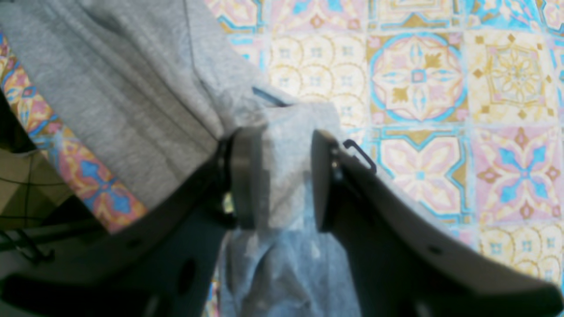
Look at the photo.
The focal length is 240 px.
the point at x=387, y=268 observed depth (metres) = 0.063
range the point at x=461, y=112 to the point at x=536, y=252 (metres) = 0.130
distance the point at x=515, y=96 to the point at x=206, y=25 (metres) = 0.279
